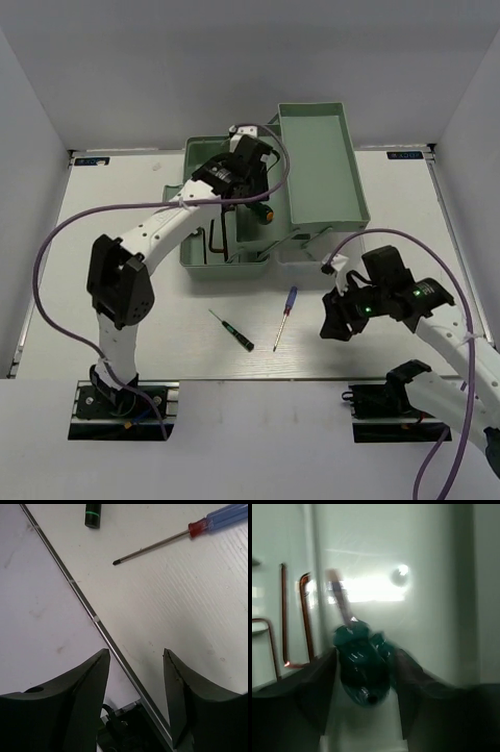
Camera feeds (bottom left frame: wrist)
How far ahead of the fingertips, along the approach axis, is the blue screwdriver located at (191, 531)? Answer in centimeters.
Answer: 12.4
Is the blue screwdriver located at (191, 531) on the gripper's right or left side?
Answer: right
